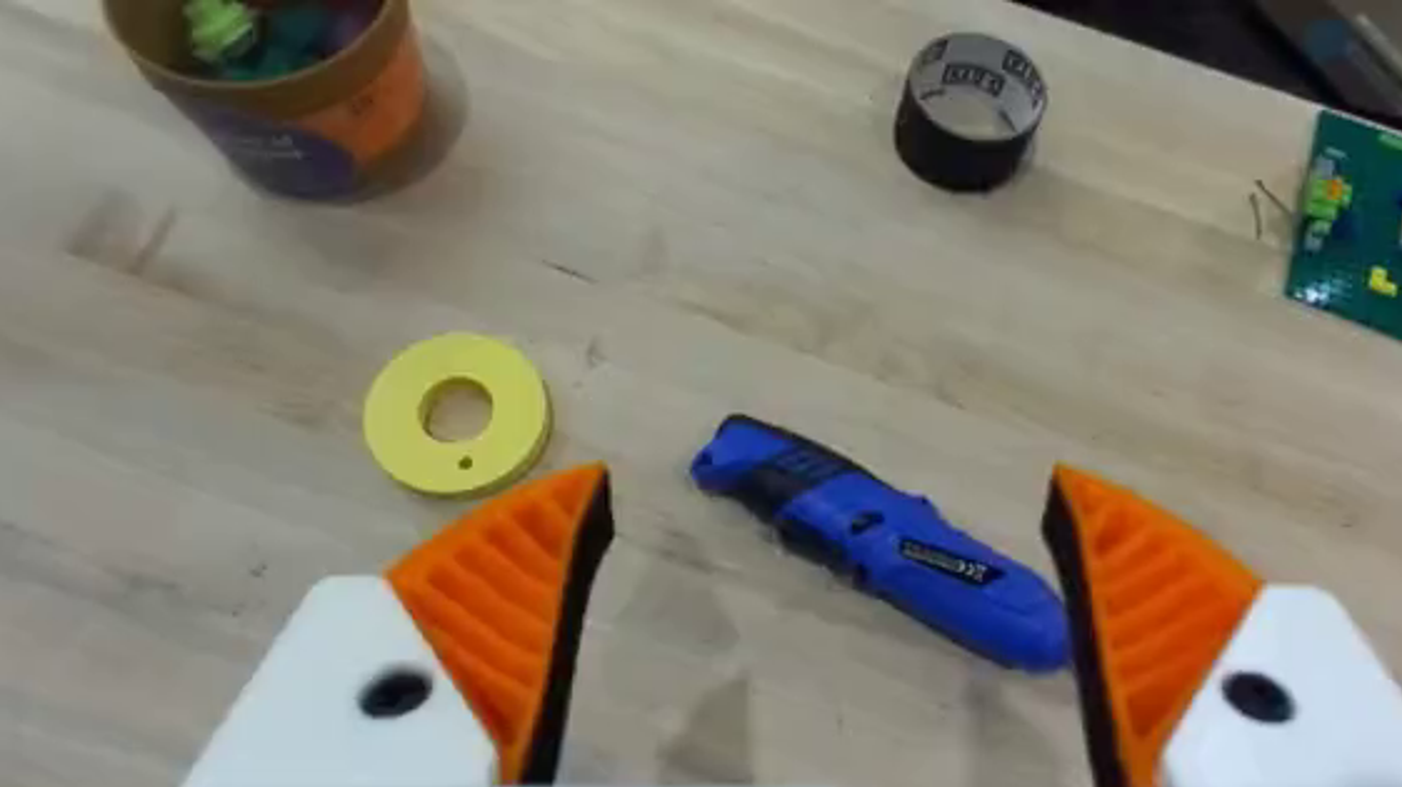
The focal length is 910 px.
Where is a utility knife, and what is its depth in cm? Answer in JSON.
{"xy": [880, 543], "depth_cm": 43.4}
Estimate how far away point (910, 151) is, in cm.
55.6
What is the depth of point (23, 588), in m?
0.425
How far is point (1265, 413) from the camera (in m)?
0.528
